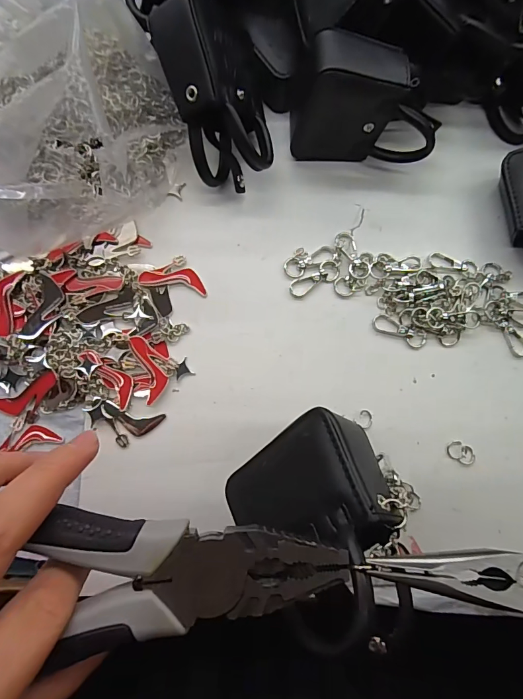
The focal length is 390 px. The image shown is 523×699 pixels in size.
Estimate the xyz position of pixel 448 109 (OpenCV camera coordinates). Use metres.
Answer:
(0.156, -0.200, 0.327)

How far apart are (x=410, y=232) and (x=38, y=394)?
0.290 meters

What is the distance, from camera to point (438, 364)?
0.282m

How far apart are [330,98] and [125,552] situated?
0.889 feet

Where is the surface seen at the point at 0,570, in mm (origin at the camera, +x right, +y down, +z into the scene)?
(-80, 68, 120)

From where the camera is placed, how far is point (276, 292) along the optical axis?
28.4cm

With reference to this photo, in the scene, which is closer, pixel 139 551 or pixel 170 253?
pixel 139 551

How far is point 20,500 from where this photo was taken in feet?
0.417

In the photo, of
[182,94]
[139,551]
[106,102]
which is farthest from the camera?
[106,102]

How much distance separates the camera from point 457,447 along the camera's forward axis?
0.269m

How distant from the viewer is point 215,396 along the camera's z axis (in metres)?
0.268

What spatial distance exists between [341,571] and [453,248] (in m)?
0.251

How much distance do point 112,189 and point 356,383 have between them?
222 mm

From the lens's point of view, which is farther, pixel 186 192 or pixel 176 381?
pixel 186 192

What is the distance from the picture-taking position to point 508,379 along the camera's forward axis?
283 millimetres

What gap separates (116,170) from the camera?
28.0cm

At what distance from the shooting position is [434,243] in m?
0.300

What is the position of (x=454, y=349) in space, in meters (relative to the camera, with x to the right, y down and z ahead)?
(0.141, 0.000, 0.284)

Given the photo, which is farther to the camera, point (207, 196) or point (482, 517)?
point (207, 196)

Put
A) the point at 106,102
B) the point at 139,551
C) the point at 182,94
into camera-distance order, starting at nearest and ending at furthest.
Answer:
the point at 139,551 < the point at 182,94 < the point at 106,102

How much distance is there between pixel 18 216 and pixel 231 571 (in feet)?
0.863

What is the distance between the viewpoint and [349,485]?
170 millimetres

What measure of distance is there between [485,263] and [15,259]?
0.344 metres
